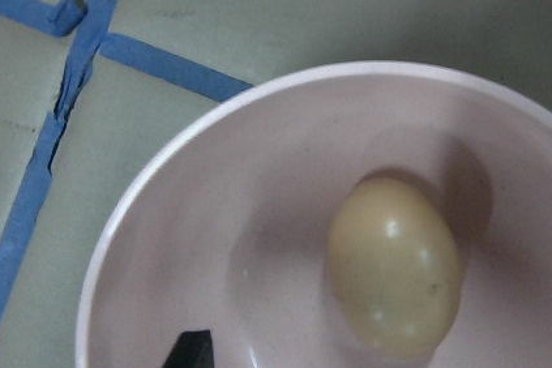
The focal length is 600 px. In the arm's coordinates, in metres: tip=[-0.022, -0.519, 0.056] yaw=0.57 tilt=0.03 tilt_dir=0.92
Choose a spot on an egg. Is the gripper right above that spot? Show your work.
Egg: pixel (393, 262)
Spot straight below the gripper: (386, 313)
Error right in the picture ≈ 0.003 m
Error up in the picture ≈ 0.015 m
Picture right, in the arm's axes = (cos(yaw), sin(yaw)) = (cos(0.57), sin(0.57)) = (0.842, 0.540)
Picture up, in the arm's axes = (-sin(yaw), cos(yaw)) = (-0.540, 0.842)
Move = error right × picture right + error up × picture up = 0.003 × (0.842, 0.540) + 0.015 × (-0.540, 0.842) = (-0.006, 0.014) m
New position = tip + move = (-0.022, -0.519) + (-0.006, 0.014) = (-0.028, -0.505) m
Distance to move = √((-0.006)² + 0.014²) = 0.015 m
Lined up (within 0.02 m)? 0.015 < 0.02, so yes
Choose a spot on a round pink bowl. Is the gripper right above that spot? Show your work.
Round pink bowl: pixel (210, 243)
Spot straight below the gripper: (386, 313)
Error right in the picture ≈ -0.056 m
Error up in the picture ≈ 0.017 m
Picture right, in the arm's axes = (cos(yaw), sin(yaw)) = (cos(0.57), sin(0.57)) = (0.842, 0.540)
Picture up, in the arm's axes = (-sin(yaw), cos(yaw)) = (-0.540, 0.842)
Move = error right × picture right + error up × picture up = -0.056 × (0.842, 0.540) + 0.017 × (-0.540, 0.842) = (-0.056, -0.016) m
New position = tip + move = (-0.022, -0.519) + (-0.056, -0.016) = (-0.078, -0.535) m
Distance to move = √((-0.056)² + (-0.016)²) = 0.058 m
Lined up (within 0.02 m)? 0.058 ≥ 0.02, so no
